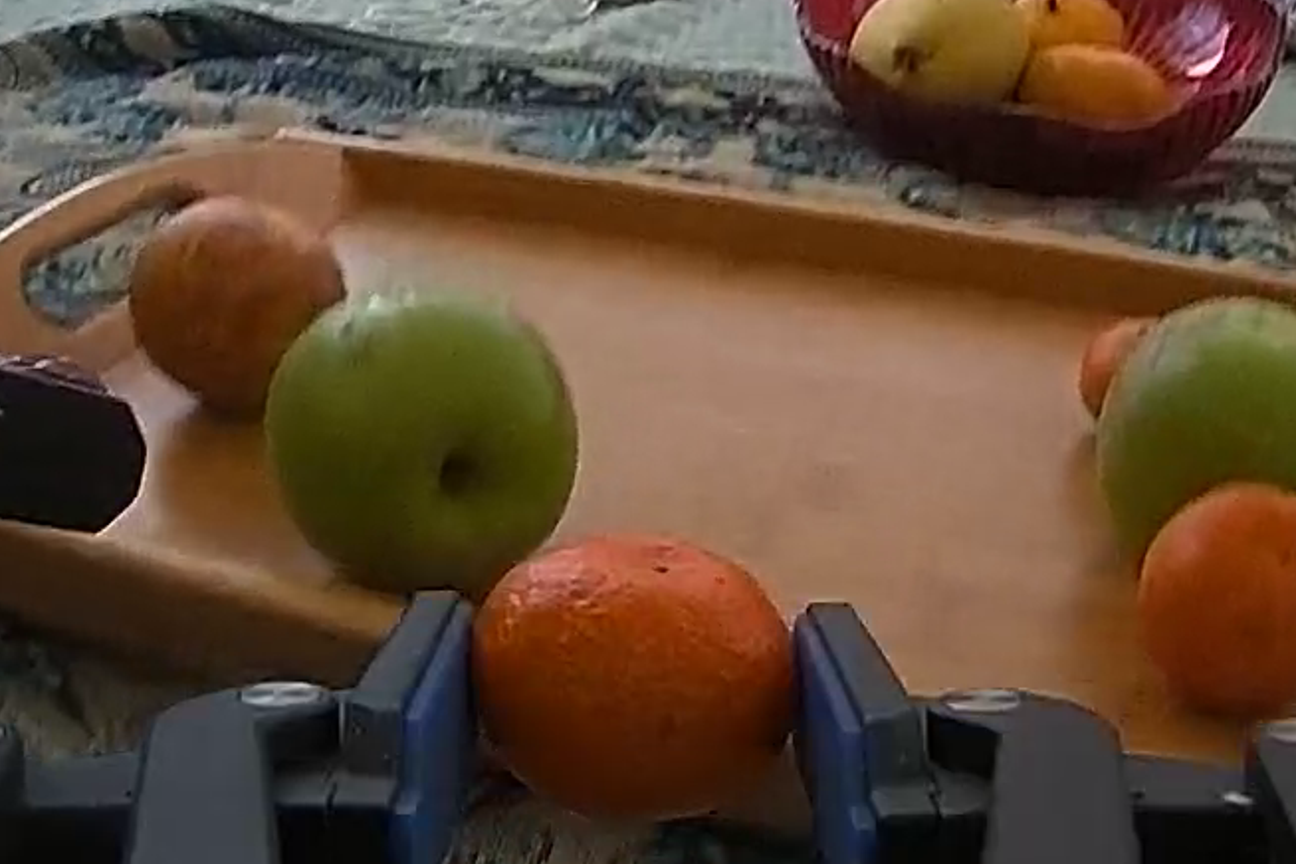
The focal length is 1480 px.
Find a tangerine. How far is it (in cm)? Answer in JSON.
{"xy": [637, 670], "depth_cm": 13.1}
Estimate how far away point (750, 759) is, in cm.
13.3
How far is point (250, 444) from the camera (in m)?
0.33
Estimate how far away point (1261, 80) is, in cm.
57.7
